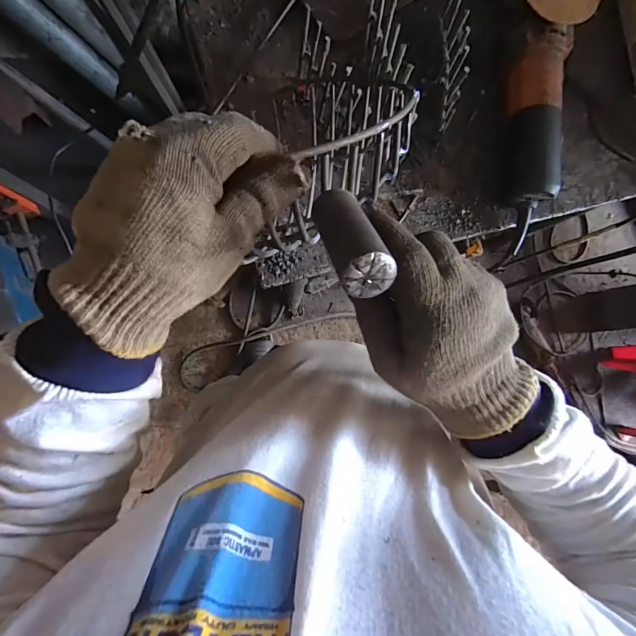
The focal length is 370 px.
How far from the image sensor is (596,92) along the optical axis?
46.5cm

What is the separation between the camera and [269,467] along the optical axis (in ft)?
0.73

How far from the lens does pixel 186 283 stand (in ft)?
0.63

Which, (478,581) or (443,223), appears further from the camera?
(443,223)

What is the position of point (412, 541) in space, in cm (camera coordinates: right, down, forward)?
(5.4, 12.5, 21.0)

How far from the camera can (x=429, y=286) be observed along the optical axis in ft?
0.68

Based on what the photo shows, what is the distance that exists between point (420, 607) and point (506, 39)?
602 mm

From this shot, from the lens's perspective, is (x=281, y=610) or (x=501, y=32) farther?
(x=501, y=32)

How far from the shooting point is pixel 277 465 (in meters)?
0.22

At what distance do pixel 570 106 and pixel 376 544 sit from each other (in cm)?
58.0

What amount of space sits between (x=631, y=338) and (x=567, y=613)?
1633 mm

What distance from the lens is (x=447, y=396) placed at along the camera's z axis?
23.2 centimetres

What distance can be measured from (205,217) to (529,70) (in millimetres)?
452

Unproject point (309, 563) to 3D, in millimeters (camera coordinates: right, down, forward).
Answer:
(-4, 113, 176)

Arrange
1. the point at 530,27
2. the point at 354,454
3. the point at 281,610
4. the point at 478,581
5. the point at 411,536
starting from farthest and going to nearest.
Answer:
the point at 530,27
the point at 354,454
the point at 411,536
the point at 478,581
the point at 281,610

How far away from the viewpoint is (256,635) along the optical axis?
152 mm

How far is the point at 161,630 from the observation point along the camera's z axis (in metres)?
0.15

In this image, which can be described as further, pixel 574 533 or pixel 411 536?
pixel 574 533

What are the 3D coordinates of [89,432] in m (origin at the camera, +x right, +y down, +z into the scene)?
(-0.132, 0.066, 0.225)

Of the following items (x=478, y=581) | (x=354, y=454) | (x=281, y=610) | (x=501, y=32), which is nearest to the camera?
(x=281, y=610)

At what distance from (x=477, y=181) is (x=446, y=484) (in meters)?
0.37

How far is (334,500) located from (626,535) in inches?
8.28

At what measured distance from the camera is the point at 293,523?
199 mm
